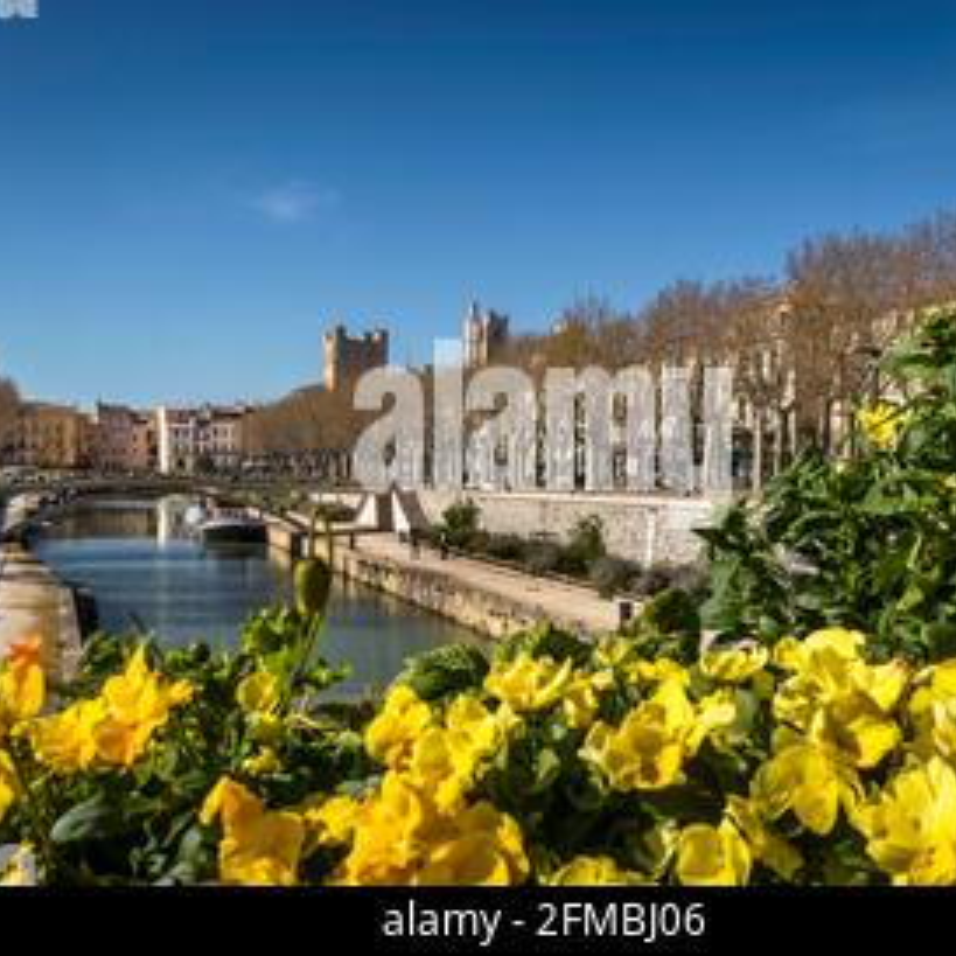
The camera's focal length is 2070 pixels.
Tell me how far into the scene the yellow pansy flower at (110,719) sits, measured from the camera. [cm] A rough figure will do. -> Roughly 82 cm
